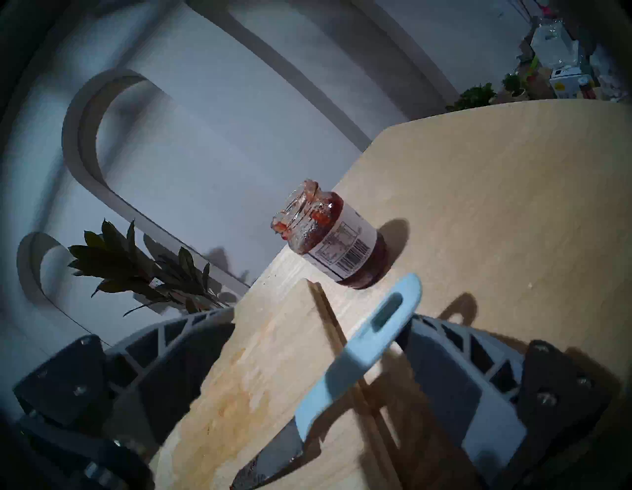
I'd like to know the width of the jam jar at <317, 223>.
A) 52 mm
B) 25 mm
A
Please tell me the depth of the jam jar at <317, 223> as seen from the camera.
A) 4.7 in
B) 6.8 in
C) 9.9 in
B
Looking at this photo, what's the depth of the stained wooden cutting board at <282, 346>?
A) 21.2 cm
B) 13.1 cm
A
